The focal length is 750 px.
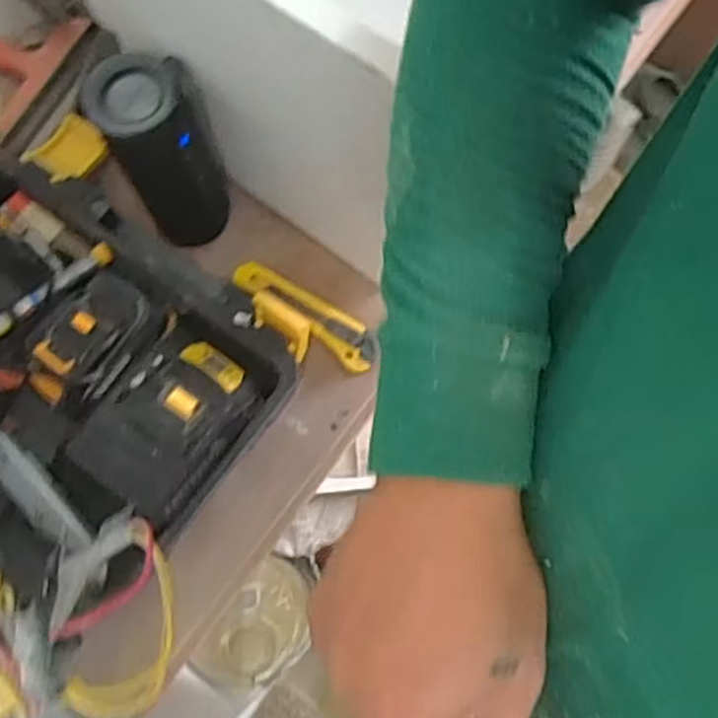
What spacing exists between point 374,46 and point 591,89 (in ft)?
0.486

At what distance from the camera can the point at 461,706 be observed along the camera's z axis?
256 millimetres

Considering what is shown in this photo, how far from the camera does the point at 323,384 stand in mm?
648

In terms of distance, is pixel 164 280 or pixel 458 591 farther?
pixel 164 280

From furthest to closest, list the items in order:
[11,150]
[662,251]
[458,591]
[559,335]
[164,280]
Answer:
[11,150], [164,280], [559,335], [458,591], [662,251]

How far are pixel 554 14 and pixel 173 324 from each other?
0.421m

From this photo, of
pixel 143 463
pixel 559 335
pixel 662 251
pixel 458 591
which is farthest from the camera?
pixel 143 463

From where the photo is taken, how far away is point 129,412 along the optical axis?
564mm

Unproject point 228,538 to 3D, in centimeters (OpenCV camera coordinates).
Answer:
(-10.7, 14.6, 61.5)

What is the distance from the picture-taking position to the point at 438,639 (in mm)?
263

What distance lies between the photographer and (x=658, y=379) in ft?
0.737

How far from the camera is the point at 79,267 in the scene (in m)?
0.622

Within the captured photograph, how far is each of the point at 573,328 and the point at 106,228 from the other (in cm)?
46.7

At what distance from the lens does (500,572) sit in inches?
10.69

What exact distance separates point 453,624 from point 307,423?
38.6cm

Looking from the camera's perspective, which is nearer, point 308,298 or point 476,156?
point 476,156

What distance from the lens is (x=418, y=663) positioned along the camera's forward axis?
260mm

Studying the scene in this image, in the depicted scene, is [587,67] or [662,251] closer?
[662,251]

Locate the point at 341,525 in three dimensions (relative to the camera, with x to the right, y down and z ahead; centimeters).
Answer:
(-2.7, 25.8, 116.8)

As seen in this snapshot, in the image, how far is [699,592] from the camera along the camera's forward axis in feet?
0.750

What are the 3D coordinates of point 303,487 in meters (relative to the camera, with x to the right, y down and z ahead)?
(-0.047, 0.109, 0.637)

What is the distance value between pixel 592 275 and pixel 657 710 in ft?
0.507

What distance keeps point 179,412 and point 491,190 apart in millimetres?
360
